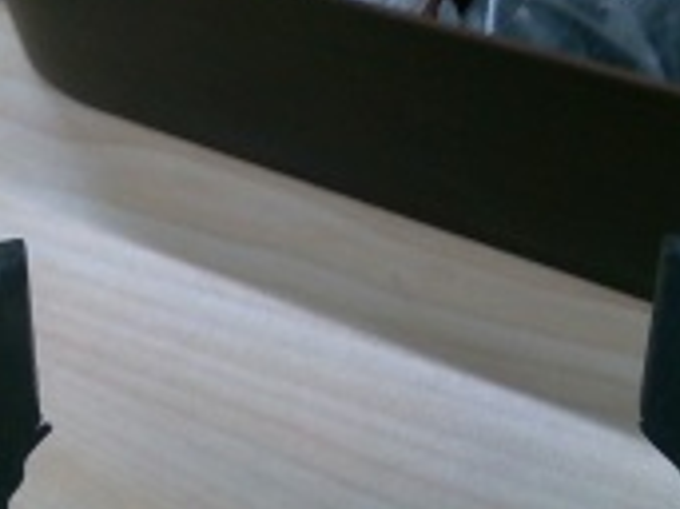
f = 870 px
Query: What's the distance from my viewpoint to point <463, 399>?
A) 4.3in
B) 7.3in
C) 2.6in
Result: B
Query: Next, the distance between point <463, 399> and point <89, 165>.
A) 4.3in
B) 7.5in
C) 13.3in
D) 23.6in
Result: A
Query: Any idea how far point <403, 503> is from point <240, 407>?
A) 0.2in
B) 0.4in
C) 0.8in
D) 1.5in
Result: D
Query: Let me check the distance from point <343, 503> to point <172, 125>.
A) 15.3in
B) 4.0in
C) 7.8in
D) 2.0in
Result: B
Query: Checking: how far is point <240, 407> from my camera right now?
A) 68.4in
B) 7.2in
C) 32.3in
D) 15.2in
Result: B
